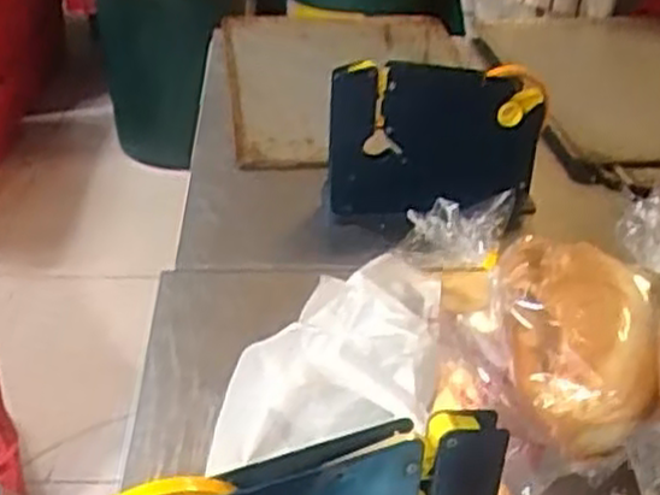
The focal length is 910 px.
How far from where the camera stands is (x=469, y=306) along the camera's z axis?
770 mm

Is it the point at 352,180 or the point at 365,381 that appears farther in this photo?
the point at 352,180

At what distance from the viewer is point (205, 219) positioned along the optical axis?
35.23 inches

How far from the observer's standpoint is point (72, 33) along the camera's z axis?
2.528 metres

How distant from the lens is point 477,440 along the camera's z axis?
47.5 centimetres

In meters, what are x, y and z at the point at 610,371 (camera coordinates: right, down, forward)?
(0.188, 0.083, 0.597)

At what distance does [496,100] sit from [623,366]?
0.360 m

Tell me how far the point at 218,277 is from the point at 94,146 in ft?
5.525

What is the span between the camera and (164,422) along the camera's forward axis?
2.325 feet

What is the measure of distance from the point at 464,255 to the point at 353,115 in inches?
8.02

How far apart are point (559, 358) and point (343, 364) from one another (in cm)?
15.2

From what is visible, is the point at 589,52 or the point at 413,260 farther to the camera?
the point at 589,52

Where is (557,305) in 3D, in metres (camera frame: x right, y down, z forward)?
(0.171, 0.044, 0.674)

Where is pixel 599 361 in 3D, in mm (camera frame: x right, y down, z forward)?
(181, 77, 598)

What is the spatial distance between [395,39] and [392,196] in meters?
0.466

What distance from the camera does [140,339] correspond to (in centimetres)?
171.9

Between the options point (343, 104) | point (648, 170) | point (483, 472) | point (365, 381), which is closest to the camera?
point (483, 472)

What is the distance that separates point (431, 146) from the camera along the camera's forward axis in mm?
899

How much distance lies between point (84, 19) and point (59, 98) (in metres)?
0.222

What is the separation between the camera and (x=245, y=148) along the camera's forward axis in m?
0.990

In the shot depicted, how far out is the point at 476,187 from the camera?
0.925 metres

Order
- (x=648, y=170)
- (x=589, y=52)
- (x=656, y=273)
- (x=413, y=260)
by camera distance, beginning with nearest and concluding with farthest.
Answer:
(x=656, y=273) → (x=413, y=260) → (x=648, y=170) → (x=589, y=52)

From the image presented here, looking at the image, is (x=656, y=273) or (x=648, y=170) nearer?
(x=656, y=273)
